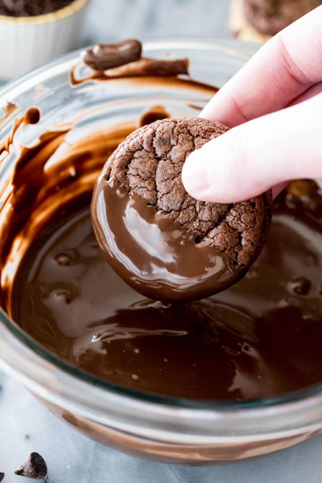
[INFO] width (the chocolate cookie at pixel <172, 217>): 5.3 centimeters
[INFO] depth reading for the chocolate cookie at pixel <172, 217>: 24.0 centimeters
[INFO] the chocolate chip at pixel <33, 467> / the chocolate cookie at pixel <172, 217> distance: 8.6 centimeters
